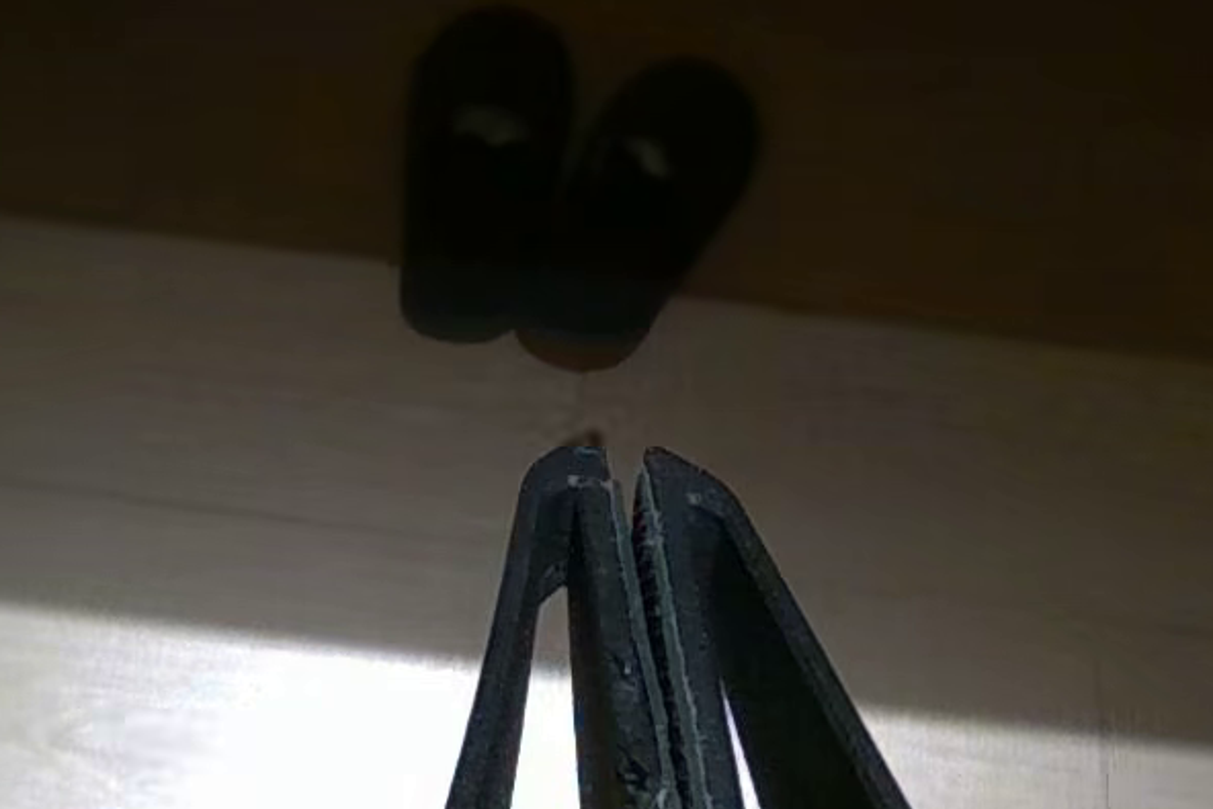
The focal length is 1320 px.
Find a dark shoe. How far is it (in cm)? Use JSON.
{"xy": [494, 70], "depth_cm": 88.3}
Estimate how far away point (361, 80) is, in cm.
92.2
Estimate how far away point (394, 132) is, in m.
0.903
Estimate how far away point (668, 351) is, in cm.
83.3
